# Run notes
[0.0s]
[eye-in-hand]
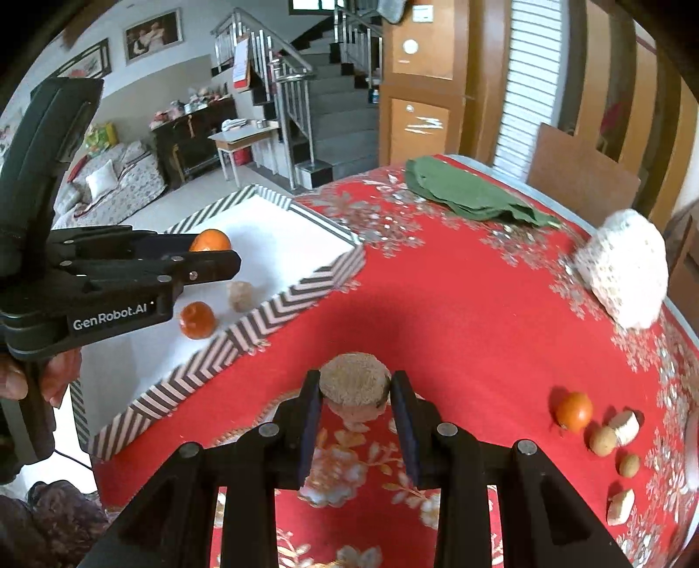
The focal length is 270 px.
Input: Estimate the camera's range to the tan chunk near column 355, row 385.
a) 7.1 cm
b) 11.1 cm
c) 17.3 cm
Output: b
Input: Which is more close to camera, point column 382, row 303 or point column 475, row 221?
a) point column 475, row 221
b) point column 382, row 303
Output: b
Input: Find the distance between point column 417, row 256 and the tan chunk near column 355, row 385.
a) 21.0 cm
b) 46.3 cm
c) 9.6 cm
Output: a
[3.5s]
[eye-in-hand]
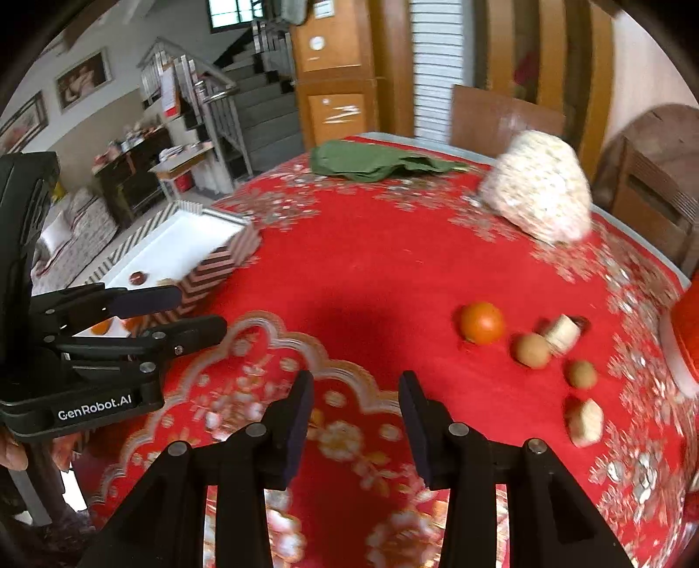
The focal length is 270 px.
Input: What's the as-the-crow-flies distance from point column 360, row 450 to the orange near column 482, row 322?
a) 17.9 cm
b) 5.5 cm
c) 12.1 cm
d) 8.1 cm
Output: c
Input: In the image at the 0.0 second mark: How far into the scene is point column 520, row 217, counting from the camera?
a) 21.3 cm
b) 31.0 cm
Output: b
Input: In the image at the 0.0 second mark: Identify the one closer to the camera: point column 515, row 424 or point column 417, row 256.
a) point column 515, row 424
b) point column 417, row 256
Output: a
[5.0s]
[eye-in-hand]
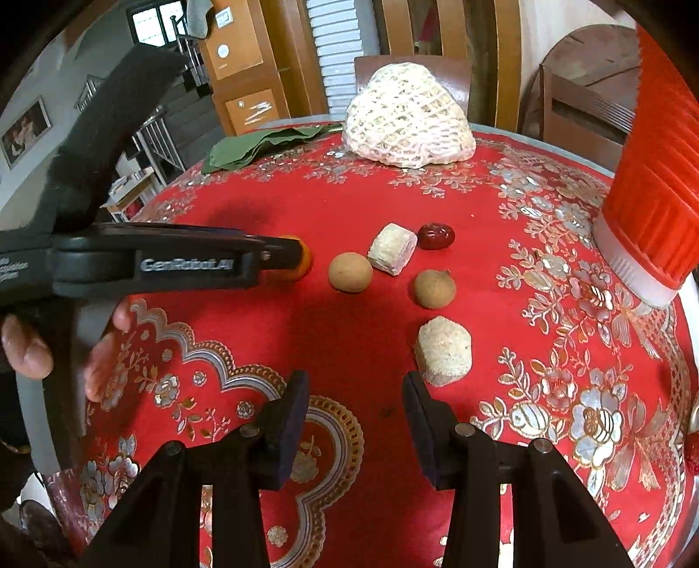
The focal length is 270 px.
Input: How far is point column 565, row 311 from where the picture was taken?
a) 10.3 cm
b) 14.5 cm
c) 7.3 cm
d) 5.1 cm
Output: b
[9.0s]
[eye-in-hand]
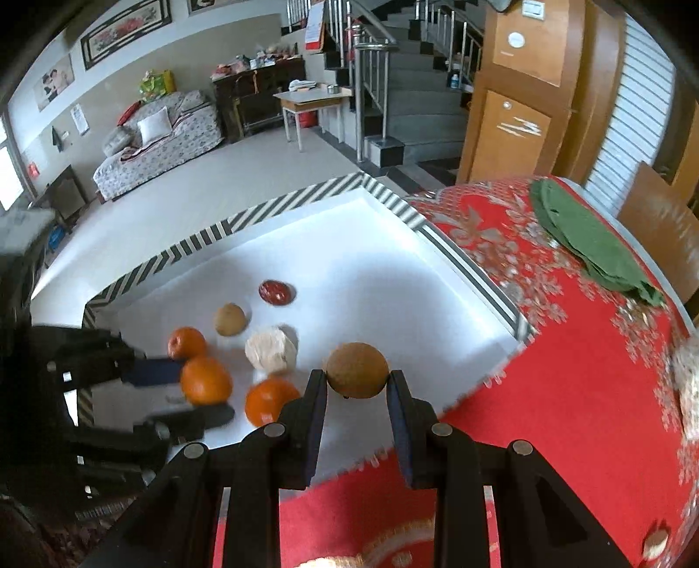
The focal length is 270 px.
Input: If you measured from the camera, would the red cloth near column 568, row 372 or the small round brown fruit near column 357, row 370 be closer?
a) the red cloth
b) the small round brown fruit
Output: b
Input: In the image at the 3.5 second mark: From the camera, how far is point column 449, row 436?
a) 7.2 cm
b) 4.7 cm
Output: a
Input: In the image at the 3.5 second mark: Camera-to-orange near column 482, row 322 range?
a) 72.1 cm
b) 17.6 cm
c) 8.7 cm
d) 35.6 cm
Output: b
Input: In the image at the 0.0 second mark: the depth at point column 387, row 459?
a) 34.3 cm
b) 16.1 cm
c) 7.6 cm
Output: b
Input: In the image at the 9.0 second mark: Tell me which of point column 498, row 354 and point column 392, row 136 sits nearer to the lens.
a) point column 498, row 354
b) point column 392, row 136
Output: a
